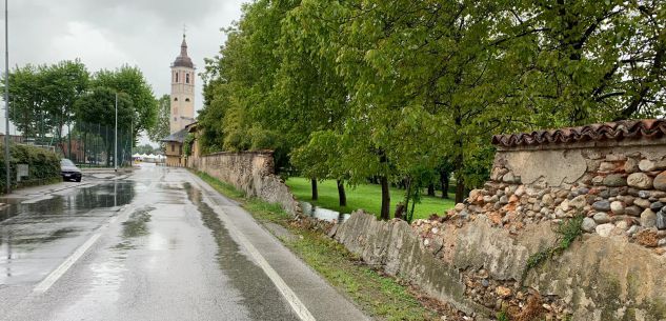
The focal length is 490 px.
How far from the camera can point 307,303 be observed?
6367mm

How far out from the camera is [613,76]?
8219 millimetres

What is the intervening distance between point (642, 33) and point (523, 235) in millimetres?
4348

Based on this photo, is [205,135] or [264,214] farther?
[205,135]

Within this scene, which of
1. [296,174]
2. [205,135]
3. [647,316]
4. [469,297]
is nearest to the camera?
[647,316]

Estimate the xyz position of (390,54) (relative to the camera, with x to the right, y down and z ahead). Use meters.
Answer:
(1.00, -1.83, 8.38)

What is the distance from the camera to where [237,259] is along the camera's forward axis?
29.6 feet

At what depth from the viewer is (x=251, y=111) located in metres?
16.5

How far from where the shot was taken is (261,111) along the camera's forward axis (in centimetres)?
1599

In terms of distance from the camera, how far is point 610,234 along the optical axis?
4488 mm

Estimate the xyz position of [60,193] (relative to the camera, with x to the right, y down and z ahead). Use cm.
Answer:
(-1332, 159, 2373)

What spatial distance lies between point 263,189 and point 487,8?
45.7 feet

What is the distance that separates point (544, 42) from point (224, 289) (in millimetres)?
6821

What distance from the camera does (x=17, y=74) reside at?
71.1m

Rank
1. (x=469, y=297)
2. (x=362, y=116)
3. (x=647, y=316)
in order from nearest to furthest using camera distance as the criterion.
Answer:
(x=647, y=316)
(x=469, y=297)
(x=362, y=116)

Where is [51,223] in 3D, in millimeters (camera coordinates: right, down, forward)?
(-7613, 1704, 13109)

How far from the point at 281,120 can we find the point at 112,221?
5831 millimetres

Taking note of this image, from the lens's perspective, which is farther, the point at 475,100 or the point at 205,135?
the point at 205,135

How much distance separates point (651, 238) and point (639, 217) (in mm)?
251

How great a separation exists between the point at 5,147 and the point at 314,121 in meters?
16.1

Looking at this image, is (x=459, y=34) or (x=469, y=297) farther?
(x=459, y=34)

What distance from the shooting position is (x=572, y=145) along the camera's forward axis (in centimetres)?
502

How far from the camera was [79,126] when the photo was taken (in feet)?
159
